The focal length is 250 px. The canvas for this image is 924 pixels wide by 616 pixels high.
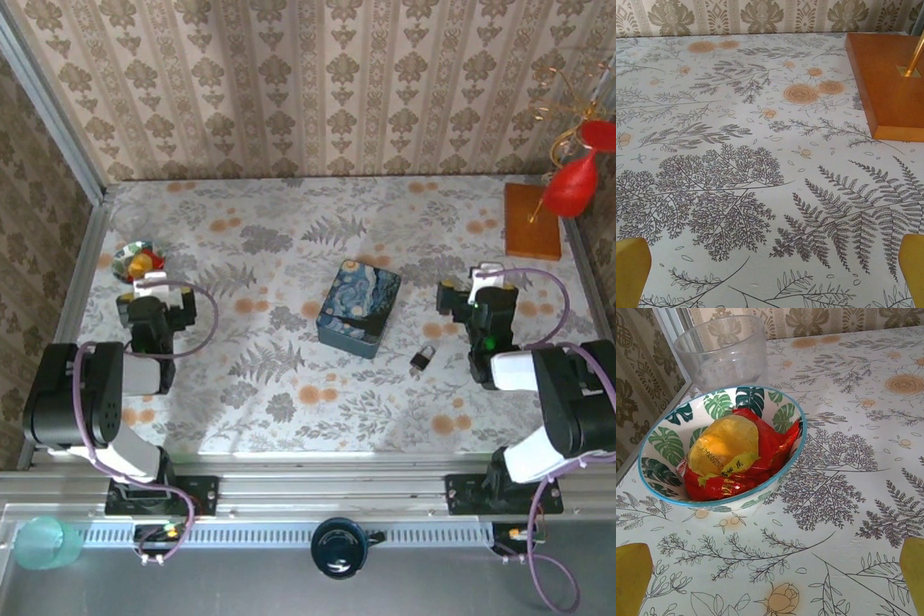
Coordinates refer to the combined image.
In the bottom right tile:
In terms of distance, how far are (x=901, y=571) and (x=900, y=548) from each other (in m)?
0.015

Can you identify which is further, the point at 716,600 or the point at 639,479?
the point at 639,479

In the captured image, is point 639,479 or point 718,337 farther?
point 718,337

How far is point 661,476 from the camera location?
181 mm

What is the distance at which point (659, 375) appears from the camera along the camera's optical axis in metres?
0.429

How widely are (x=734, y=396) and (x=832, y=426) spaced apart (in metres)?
0.101

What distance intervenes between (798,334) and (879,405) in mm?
239

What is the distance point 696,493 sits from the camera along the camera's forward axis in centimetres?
17.8

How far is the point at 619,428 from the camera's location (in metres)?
0.361

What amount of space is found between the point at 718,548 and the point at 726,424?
0.307 ft

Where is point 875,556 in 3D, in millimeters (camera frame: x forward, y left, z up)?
(161, -67, -61)

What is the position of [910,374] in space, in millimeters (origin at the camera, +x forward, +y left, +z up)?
(293, -164, 102)

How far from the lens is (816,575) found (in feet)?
0.523

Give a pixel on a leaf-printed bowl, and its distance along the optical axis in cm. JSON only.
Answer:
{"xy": [666, 445], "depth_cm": 20.6}

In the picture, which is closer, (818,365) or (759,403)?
(759,403)

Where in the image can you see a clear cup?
(722, 350)

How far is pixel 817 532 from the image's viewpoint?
17.9cm

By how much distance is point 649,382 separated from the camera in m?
0.411

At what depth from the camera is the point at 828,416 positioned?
0.265 metres
